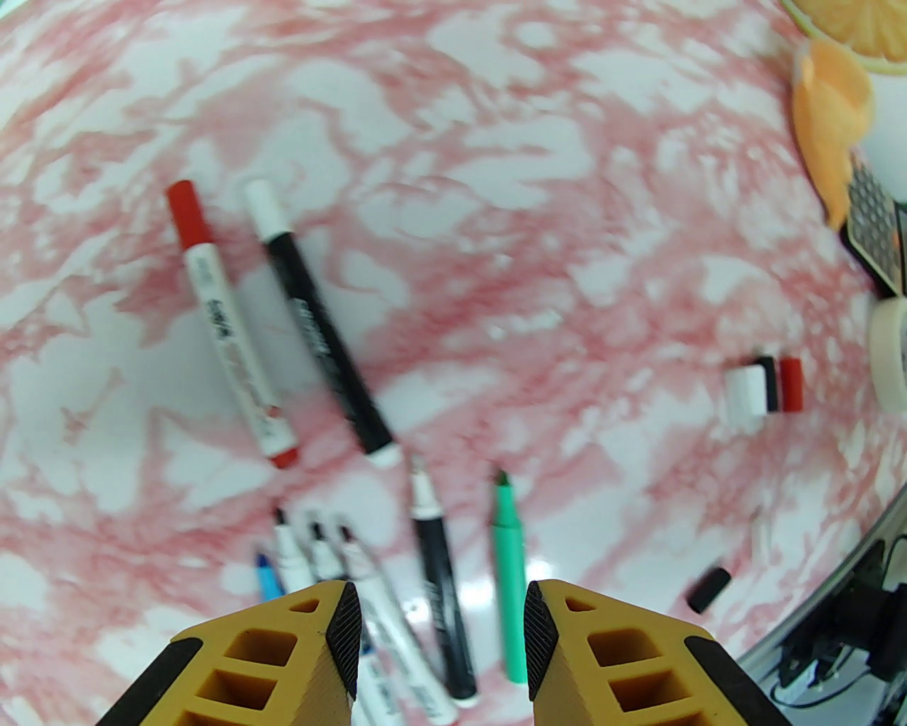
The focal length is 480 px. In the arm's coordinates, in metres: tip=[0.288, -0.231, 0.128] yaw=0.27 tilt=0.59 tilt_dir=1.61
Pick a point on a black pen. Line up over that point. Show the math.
Black pen: at (272, 225)
Spot straight below the gripper: (375, 493)
Offset right in the image: about -0.050 m
Offset up in the image: about 0.119 m
Image right, in the arm's axes = (cos(yaw), sin(yaw)) = (cos(0.27), sin(0.27)) = (0.964, 0.267)
Image up, in the arm's axes = (-sin(yaw), cos(yaw)) = (-0.267, 0.964)
Move = offset right * image right + offset up * image up = -0.050 * (0.964, 0.267) + 0.119 * (-0.267, 0.964) = (-0.080, 0.101) m
Goal = tip + move = (0.288, -0.231) + (-0.080, 0.101) = (0.208, -0.130) m
Distance to move = sqrt((-0.080)^2 + 0.101^2) = 0.129 m
Lined up to begin with (within 0.02 m)? 0.129 >= 0.02, so no
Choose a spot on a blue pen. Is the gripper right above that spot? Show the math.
Blue pen: at (269, 578)
Spot straight below the gripper: (375, 493)
Offset right in the image: about -0.051 m
Offset up in the image: about -0.041 m
Image right, in the arm's axes = (cos(yaw), sin(yaw)) = (cos(0.27), sin(0.27)) = (0.964, 0.267)
Image up, in the arm's axes = (-sin(yaw), cos(yaw)) = (-0.267, 0.964)
Move = offset right * image right + offset up * image up = -0.051 * (0.964, 0.267) + (-0.041) * (-0.267, 0.964) = (-0.038, -0.053) m
Goal = tip + move = (0.288, -0.231) + (-0.038, -0.053) = (0.250, -0.284) m
Distance to move = sqrt((-0.038)^2 + (-0.053)^2) = 0.065 m
Lined up (within 0.02 m)? 0.065 >= 0.02, so no
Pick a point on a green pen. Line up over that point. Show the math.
Green pen: at (505, 525)
Spot straight below the gripper: (375, 493)
Offset right in the image: about 0.059 m
Offset up in the image: about -0.016 m
Image right, in the arm's axes = (cos(yaw), sin(yaw)) = (cos(0.27), sin(0.27)) = (0.964, 0.267)
Image up, in the arm's axes = (-sin(yaw), cos(yaw)) = (-0.267, 0.964)
Move = offset right * image right + offset up * image up = 0.059 * (0.964, 0.267) + (-0.016) * (-0.267, 0.964) = (0.061, 0.000) m
Goal = tip + move = (0.288, -0.231) + (0.061, 0.000) = (0.349, -0.231) m
Distance to move = sqrt(0.061^2 + 0.000^2) = 0.061 m
Lined up to begin with (within 0.02 m)? 0.061 >= 0.02, so no
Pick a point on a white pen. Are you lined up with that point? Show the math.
White pen: at (382, 613)
Spot straight below the gripper: (375, 493)
Offset right in the image: about 0.001 m
Offset up in the image: about -0.056 m
Image right, in the arm's axes = (cos(yaw), sin(yaw)) = (cos(0.27), sin(0.27)) = (0.964, 0.267)
Image up, in the arm's axes = (-sin(yaw), cos(yaw)) = (-0.267, 0.964)
Move = offset right * image right + offset up * image up = 0.001 * (0.964, 0.267) + (-0.056) * (-0.267, 0.964) = (0.016, -0.054) m
Goal = tip + move = (0.288, -0.231) + (0.016, -0.054) = (0.304, -0.285) m
Distance to move = sqrt(0.016^2 + (-0.054)^2) = 0.056 m
Lined up (within 0.02 m)? 0.056 >= 0.02, so no
